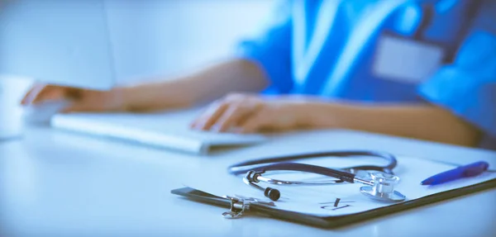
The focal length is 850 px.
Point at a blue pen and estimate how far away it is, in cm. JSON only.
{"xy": [457, 173], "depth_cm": 87.6}
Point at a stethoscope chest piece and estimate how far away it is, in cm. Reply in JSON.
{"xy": [383, 188], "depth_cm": 79.3}
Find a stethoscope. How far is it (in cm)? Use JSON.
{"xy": [342, 175], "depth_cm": 82.2}
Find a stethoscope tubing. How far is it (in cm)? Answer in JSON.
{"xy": [314, 168], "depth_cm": 81.8}
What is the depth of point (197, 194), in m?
0.818
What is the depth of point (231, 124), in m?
1.146
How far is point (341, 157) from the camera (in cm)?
98.2
